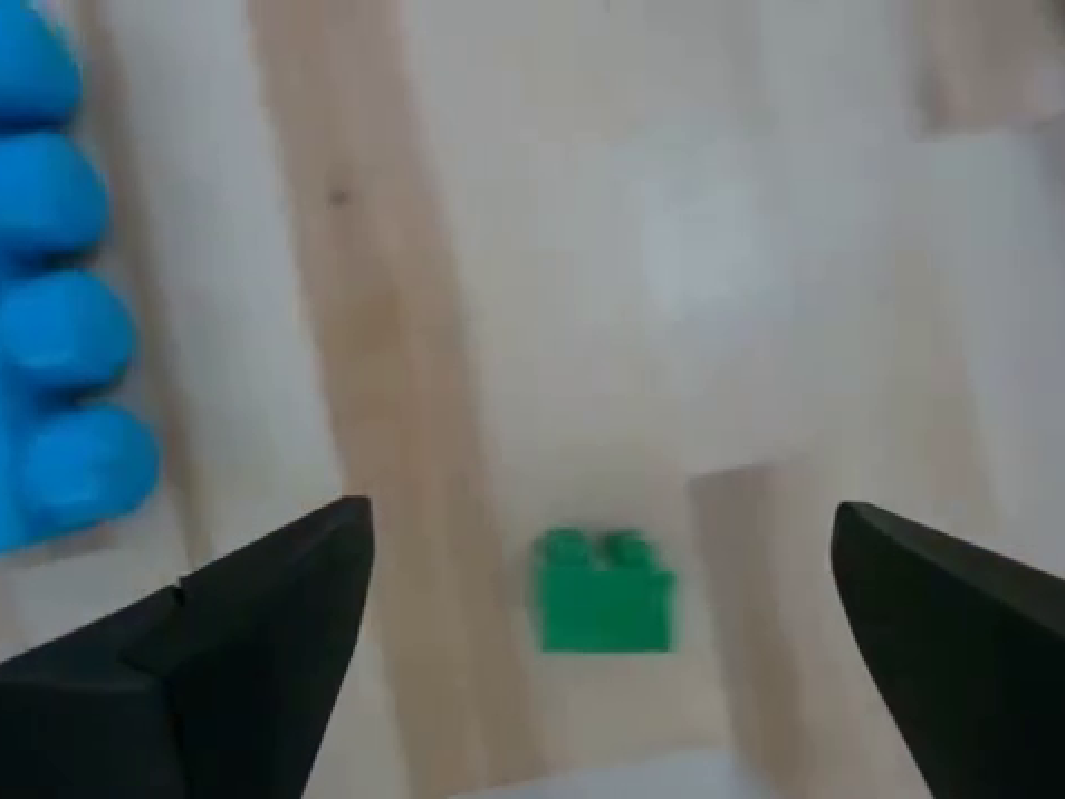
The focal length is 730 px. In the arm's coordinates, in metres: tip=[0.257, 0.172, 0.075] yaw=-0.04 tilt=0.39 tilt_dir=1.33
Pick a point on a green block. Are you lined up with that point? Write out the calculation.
Green block: pixel (606, 588)
Where the gripper would land: (551, 480)
Offset right in the picture ≈ 0.010 m
Offset up in the picture ≈ -0.023 m
Picture right, in the arm's axes = (cos(yaw), sin(yaw)) = (cos(-0.04), sin(-0.04)) = (0.999, -0.040)
Picture up, in the arm's axes = (-sin(yaw), cos(yaw)) = (0.040, 0.999)
Move = offset right × picture right + offset up × picture up = 0.010 × (0.999, -0.040) + (-0.023) × (0.040, 0.999) = (0.009, -0.023) m
Target = tip + move = (0.257, 0.172) + (0.009, -0.023) = (0.266, 0.149) m
Distance to move = √(0.009² + (-0.023)²) = 0.025 m
Lined up (within 0.02 m)? 0.025 ≥ 0.02, so no
